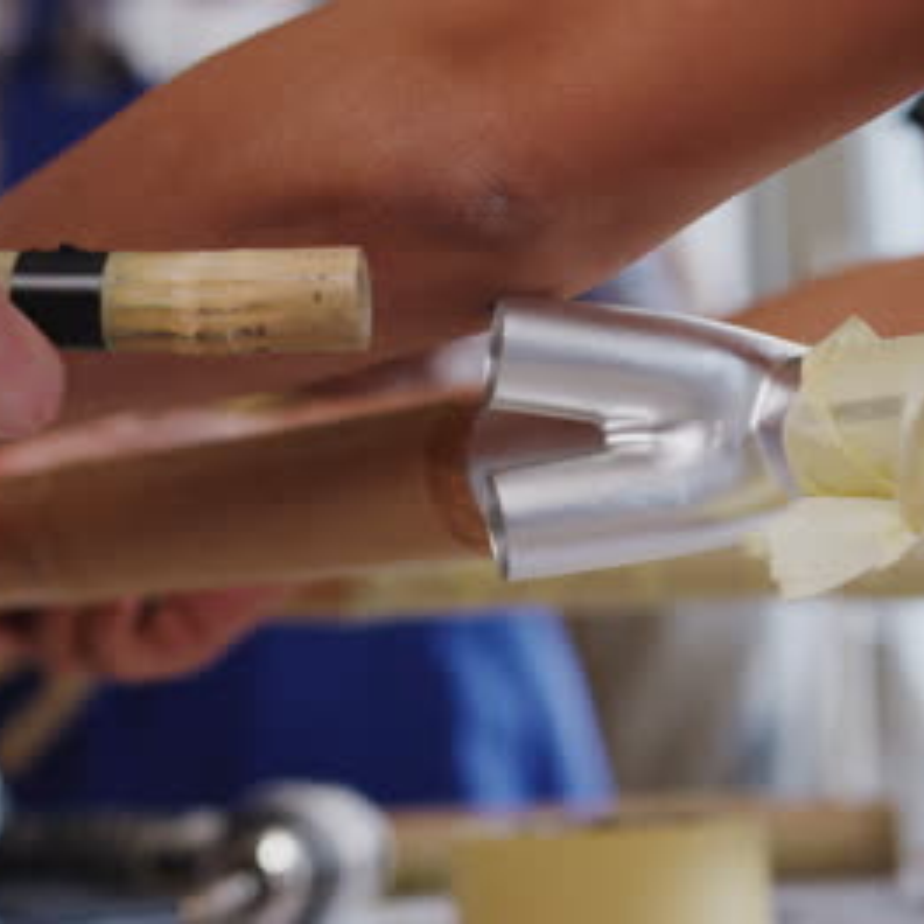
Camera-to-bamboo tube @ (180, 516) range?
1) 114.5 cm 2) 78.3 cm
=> 2
